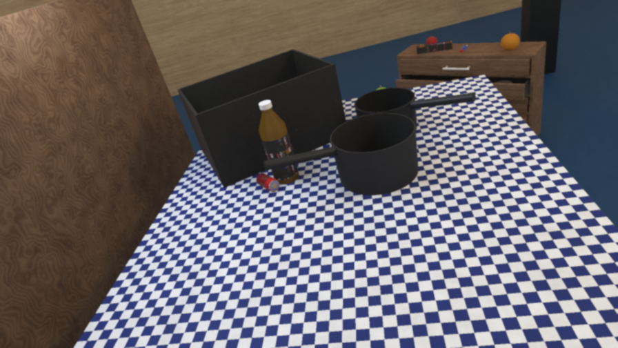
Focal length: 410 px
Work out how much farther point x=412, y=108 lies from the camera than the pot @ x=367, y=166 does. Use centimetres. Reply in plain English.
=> By about 20.9cm.
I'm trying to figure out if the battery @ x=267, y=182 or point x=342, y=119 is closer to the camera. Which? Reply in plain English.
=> Closer: the battery @ x=267, y=182
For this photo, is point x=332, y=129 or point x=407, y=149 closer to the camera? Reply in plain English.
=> Point x=407, y=149, I think.
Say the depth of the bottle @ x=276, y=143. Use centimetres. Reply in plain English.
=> It's about 101.8cm away.
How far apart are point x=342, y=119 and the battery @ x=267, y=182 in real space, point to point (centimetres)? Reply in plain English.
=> About 31.6cm, straight-line.
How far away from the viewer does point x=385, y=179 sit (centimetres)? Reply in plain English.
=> 92.3cm, roughly.
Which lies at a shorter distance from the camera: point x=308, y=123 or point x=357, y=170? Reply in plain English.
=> Point x=357, y=170 sits closer.
